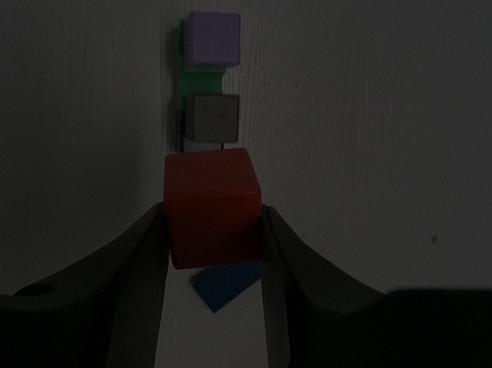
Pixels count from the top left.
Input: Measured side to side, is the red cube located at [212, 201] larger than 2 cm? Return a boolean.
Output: True
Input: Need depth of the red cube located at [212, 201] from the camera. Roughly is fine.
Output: Approximately 13 cm.
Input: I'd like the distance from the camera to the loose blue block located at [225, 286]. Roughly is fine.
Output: Approximately 31 cm.
